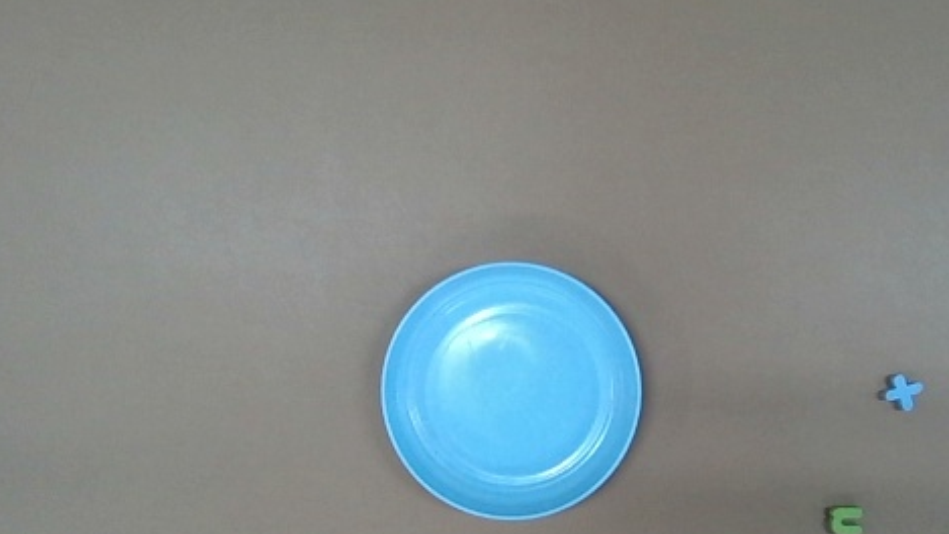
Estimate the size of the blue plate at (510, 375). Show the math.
Real size ~ 19.9 cm
Edges: (383, 391), (640, 391)
Size in pixels = 640 - 383 = 257 px
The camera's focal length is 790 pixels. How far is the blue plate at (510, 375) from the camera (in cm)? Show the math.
Distance from the camera = focal length * real size / size in pixels = 790 * 19.9 / 257 = 61.2 cm
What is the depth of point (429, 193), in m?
0.615
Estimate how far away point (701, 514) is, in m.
0.638
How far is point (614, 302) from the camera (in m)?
0.622
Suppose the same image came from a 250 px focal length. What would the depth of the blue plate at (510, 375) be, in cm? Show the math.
Distance from the camera = focal length * real size / size in pixels = 250 * 19.9 / 257 = 19.4 cm
